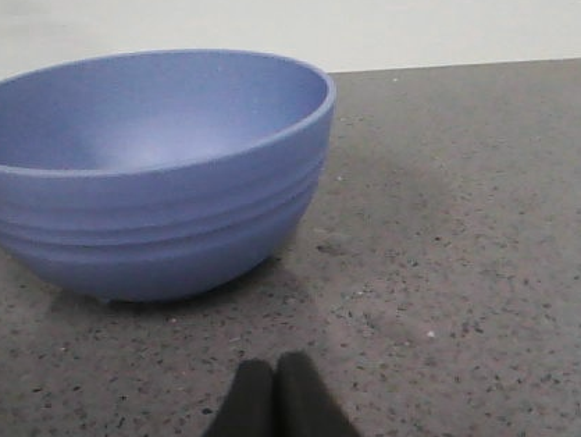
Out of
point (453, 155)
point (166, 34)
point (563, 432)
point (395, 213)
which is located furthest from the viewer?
point (166, 34)

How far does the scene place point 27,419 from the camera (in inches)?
8.36

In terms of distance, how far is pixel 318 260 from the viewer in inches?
11.39

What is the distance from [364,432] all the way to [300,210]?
0.267ft

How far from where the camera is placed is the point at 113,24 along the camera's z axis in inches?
21.41

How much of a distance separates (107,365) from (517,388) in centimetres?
13.6

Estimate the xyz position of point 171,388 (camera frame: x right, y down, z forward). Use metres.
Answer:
(-0.039, 0.056, 0.222)

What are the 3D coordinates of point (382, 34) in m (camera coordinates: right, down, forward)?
(0.075, -0.149, 0.555)

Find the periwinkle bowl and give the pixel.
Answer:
[141, 169]

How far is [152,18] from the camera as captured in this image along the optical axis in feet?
1.781

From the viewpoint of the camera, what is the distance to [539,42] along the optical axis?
0.563 m

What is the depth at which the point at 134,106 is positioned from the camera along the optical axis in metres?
0.319

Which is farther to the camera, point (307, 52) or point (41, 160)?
point (307, 52)

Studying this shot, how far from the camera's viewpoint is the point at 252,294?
26.9 centimetres

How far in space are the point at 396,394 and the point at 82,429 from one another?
0.321 ft

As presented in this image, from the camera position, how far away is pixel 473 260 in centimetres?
28.5

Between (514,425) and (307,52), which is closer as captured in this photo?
(514,425)

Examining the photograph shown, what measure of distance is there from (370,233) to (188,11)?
1.020 ft
